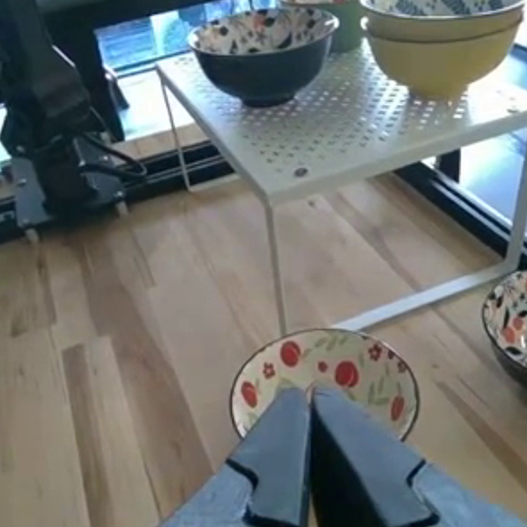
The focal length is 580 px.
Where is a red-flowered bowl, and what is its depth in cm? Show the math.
Pixel: (340, 358)
Edges: (235, 381), (415, 385)
Span in pixels = sqrt((415 - 235)**2 + (385 - 381)**2) = 180 px
Actual span ~ 12.1 cm
Depth = focal length * actual span / span in pixels = 580 * 12.1 / 180 = 39.0 cm
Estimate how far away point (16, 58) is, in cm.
56.7
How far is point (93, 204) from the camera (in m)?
0.67
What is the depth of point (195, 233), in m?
0.64
